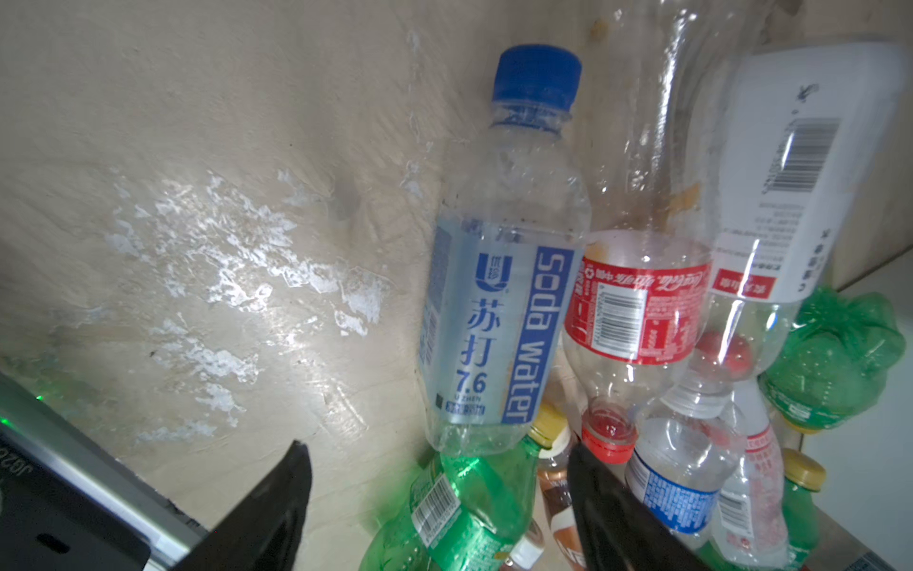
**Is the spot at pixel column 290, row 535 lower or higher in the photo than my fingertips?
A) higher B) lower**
B) lower

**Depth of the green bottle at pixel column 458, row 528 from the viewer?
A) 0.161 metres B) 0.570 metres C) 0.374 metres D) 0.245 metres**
A) 0.161 metres

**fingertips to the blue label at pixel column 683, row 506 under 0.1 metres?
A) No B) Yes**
A) No

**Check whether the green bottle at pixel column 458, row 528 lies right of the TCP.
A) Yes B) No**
A) Yes

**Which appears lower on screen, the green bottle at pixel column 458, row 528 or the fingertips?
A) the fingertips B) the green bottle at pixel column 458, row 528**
B) the green bottle at pixel column 458, row 528

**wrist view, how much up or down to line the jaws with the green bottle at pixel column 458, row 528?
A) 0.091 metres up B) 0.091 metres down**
B) 0.091 metres down

